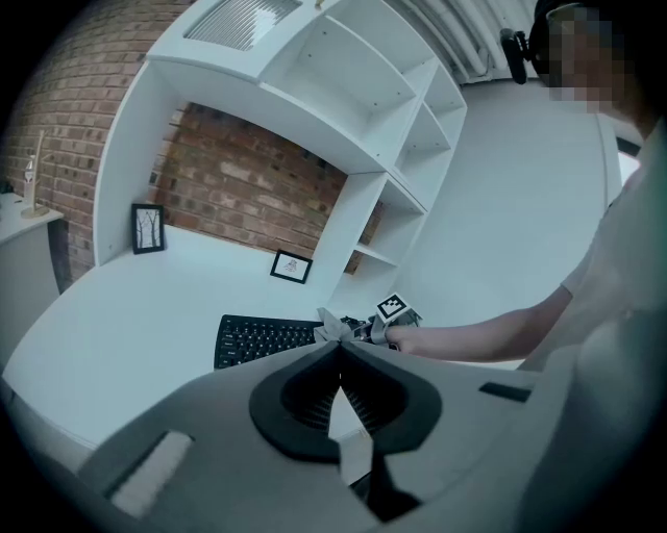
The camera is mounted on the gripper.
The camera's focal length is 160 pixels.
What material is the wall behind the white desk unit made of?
Reddish-brown brick

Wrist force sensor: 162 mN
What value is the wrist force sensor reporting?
162 mN

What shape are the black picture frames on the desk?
The black picture frames are rectangular.

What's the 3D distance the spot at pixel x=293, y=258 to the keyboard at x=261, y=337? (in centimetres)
39.0 cm

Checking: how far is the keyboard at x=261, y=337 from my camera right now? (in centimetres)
29.6 cm

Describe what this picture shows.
A wide-angle view shows a white desk with shelves against a brick wall, with a black keyboard and two framed pictures on it, and a person reaching in from the right holding a device.

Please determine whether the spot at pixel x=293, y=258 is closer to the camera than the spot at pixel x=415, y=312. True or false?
false

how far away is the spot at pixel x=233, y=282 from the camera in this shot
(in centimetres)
45.5 cm

